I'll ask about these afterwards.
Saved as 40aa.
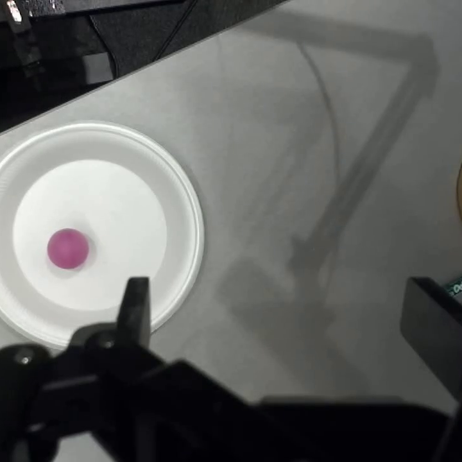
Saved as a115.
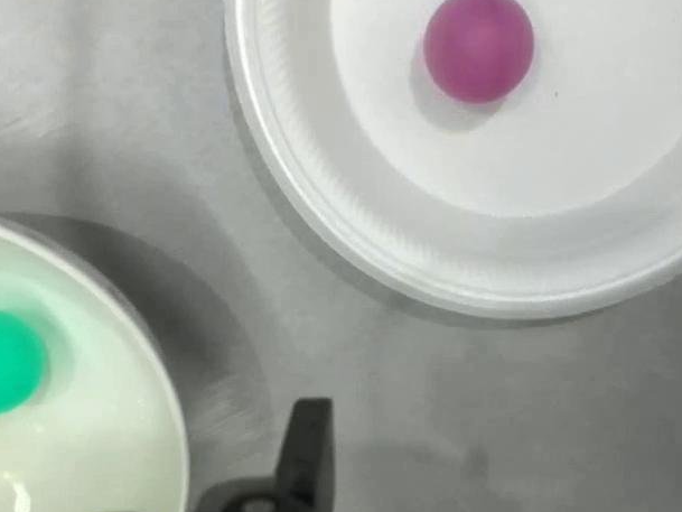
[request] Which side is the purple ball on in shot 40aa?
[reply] left
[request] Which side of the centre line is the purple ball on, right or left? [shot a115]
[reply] right
